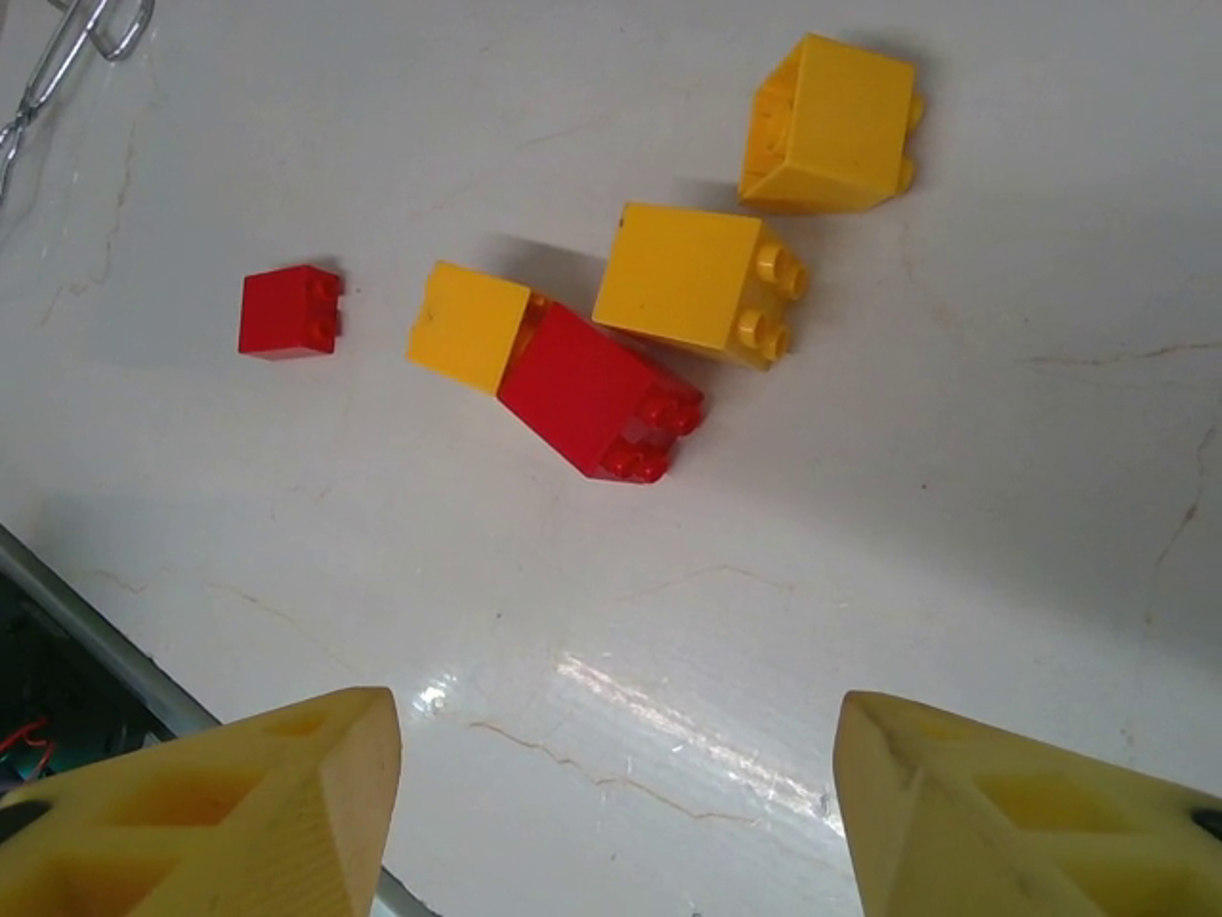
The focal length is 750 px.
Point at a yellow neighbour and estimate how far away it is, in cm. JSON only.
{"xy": [472, 325], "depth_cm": 21.4}
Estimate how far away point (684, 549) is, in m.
0.209
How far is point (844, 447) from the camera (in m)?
0.189
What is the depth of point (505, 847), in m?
0.232
